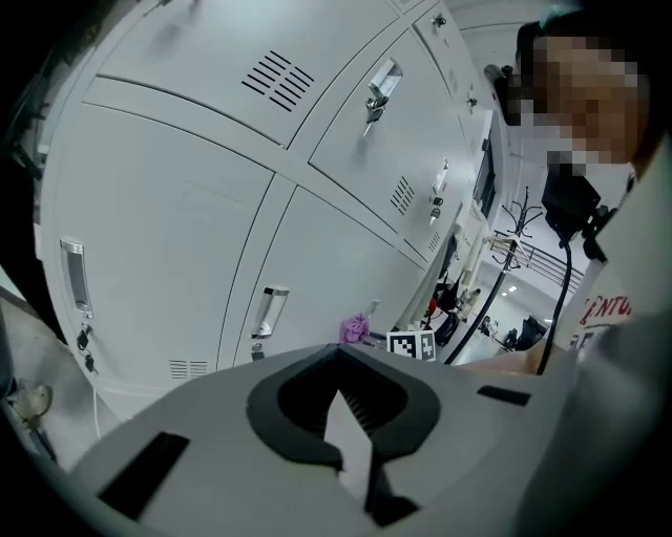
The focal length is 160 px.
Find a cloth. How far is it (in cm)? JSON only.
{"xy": [353, 329], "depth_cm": 36.7}
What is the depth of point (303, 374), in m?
0.071
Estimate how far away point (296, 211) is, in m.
0.199
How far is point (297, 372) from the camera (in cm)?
6.8
